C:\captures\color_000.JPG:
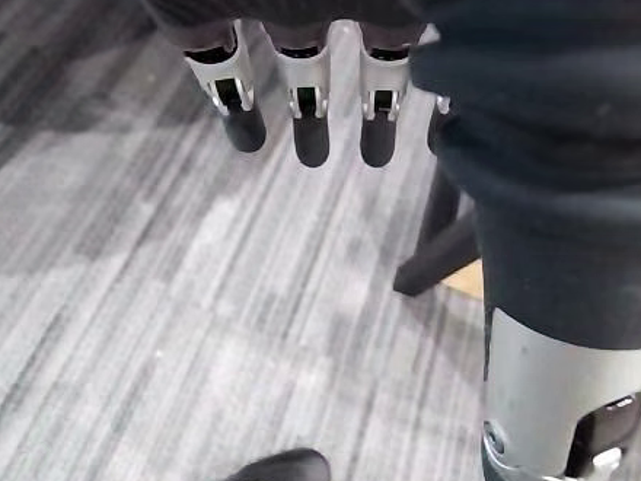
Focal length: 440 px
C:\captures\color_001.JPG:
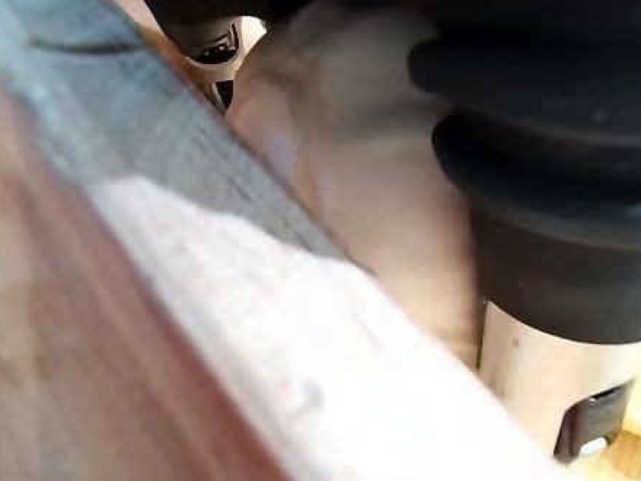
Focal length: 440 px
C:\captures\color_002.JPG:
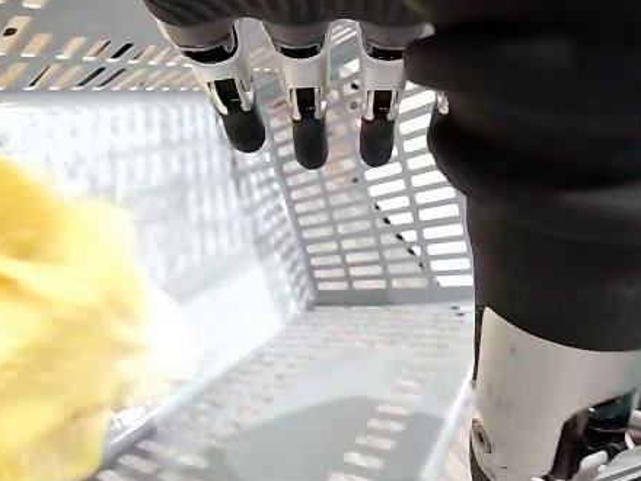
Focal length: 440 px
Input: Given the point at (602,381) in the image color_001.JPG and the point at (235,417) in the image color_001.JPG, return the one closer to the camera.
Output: Pretty sure it's the point at (235,417) in the image color_001.JPG.
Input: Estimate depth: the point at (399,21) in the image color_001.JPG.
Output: 7cm.
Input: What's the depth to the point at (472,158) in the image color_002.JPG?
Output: Its depth is about 7cm.
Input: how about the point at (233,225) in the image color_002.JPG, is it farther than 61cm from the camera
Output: No
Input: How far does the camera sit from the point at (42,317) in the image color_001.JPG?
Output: Looks like 6cm.
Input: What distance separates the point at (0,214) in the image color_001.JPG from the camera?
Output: Roughly 7cm.
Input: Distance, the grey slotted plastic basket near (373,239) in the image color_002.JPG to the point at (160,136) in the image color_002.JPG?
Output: Roughly 18cm in a straight line.
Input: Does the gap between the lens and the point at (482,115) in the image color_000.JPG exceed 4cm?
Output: Yes
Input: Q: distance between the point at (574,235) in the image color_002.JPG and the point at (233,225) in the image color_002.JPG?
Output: Approximately 33cm.
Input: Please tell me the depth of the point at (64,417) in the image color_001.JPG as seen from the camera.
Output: Somewhere near 7cm.
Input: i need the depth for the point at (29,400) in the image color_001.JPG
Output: Looks like 7cm.
